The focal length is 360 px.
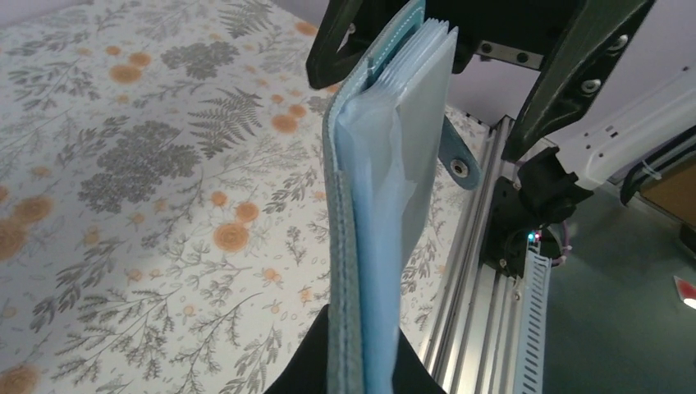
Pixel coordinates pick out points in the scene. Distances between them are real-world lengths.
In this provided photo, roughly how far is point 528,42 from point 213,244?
36.9 centimetres

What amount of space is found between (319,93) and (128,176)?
33.7 cm

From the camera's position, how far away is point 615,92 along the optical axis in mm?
673

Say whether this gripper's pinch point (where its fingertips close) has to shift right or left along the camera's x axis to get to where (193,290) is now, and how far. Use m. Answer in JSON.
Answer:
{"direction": "left", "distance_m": 0.169}

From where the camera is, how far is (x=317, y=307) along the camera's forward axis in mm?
414

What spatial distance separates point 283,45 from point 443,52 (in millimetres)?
646

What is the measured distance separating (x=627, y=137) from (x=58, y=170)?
0.663m

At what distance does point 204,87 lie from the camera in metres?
0.551

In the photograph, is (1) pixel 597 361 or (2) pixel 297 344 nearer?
(2) pixel 297 344

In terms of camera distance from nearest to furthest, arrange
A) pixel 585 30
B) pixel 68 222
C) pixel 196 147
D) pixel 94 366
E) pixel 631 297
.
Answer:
pixel 585 30 < pixel 94 366 < pixel 68 222 < pixel 196 147 < pixel 631 297

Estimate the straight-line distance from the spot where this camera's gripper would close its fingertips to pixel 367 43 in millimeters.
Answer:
158

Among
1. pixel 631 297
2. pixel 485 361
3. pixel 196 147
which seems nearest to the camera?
pixel 485 361

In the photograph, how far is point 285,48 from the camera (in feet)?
2.212

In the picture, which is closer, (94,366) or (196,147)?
(94,366)

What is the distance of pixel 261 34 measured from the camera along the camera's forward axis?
2.220 ft

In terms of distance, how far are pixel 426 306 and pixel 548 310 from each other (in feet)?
0.665

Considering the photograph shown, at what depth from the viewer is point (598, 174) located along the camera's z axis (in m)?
0.437

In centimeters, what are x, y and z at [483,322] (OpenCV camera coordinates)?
(17.8, 16.9, 47.2)

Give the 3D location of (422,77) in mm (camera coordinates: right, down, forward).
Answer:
(19, -30, 91)

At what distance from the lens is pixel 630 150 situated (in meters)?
0.415

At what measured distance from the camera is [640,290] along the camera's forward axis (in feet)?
1.989

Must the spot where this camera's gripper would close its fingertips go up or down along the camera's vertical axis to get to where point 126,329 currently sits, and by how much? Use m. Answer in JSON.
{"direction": "down", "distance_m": 0.094}

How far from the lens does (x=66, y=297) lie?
338mm

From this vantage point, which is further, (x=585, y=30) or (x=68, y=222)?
(x=68, y=222)

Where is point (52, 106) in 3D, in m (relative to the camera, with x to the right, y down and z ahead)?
(-0.378, -0.114, 0.448)

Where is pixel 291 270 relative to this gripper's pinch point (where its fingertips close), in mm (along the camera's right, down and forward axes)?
(-71, 55, 333)

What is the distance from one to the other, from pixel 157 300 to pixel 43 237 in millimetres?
132
